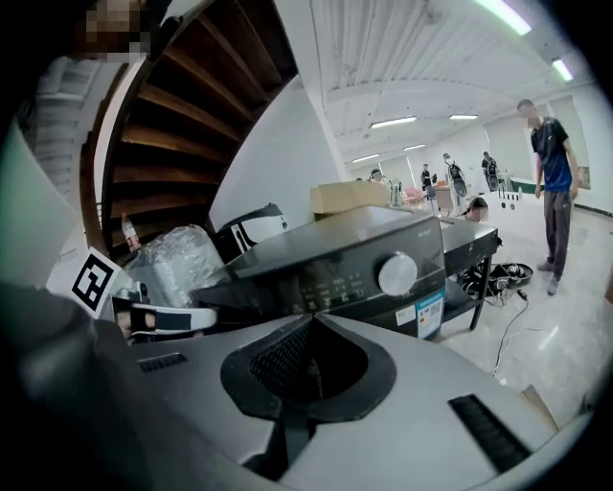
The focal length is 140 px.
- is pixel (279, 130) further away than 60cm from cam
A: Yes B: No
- A
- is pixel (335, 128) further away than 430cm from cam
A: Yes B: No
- B
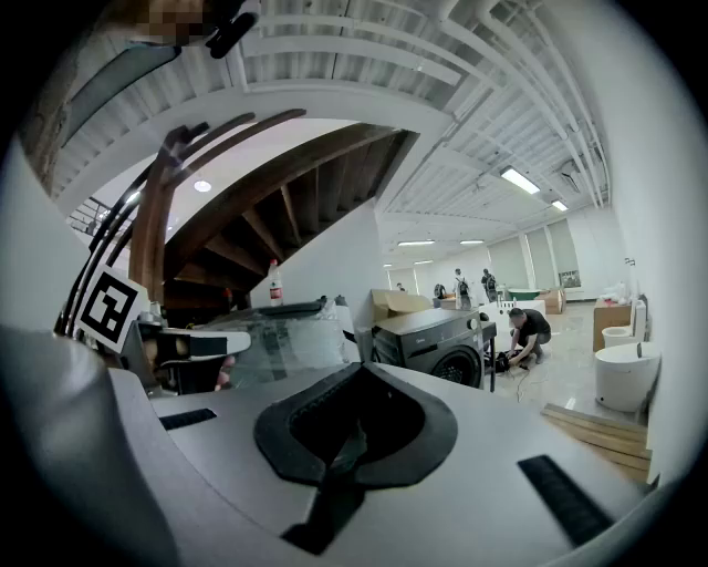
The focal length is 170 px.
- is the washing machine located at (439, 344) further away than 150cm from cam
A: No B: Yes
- A
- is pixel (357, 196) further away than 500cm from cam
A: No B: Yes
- A
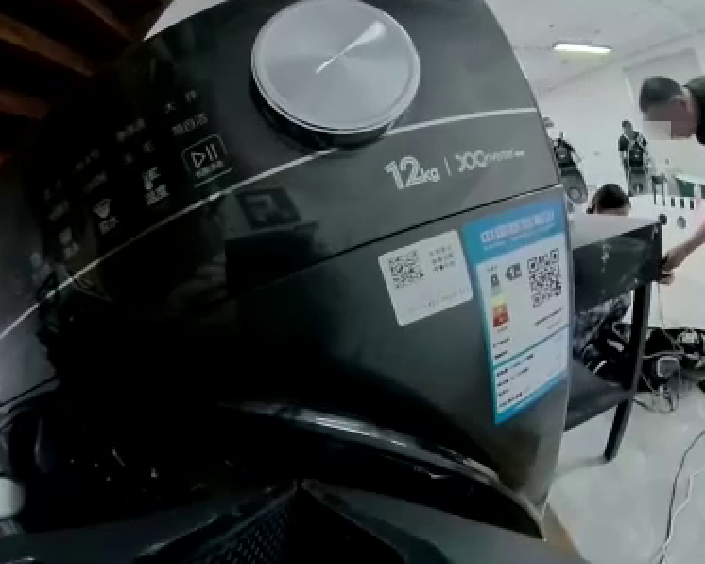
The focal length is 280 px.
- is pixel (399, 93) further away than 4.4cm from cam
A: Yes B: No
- A
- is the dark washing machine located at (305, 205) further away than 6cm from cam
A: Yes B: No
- A
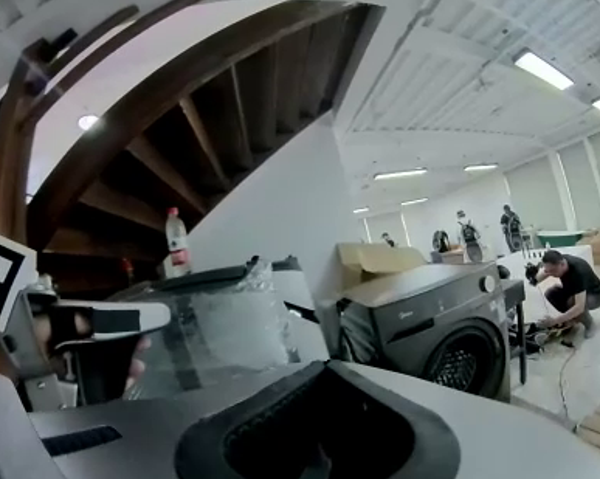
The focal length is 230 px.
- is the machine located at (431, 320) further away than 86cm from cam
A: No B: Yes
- A
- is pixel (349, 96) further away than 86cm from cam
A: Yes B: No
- A
